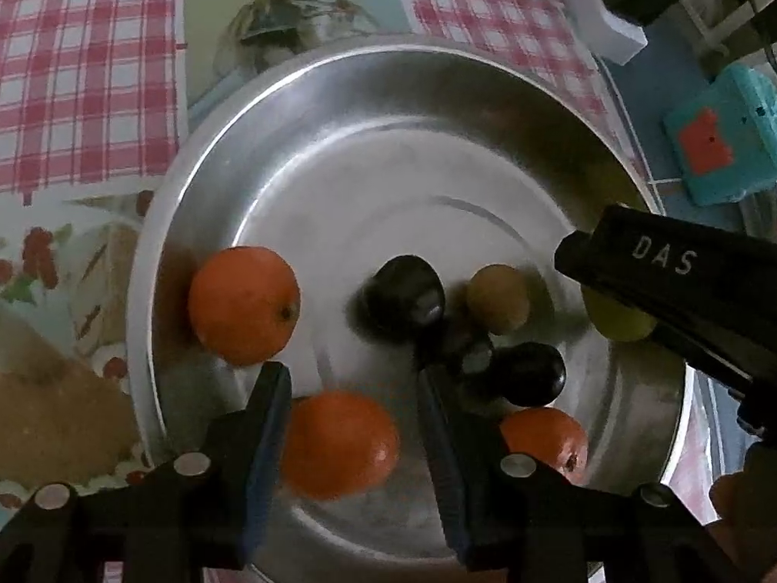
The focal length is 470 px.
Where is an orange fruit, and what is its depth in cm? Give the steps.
Location: (245, 301)
Edges: (243, 246), (243, 364)
Size in the image = 364 − 246 = 118 px
Real size ≈ 3.5 cm
Distance = focal length × real size / size in the image = 470 × 3.5 / 118 = 13.9 cm
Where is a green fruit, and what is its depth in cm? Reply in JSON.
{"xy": [616, 321], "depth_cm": 16.3}
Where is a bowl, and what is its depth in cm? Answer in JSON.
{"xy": [368, 151], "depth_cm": 18.8}
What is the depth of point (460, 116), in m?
0.200
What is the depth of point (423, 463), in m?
0.160
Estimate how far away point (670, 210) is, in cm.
25.1
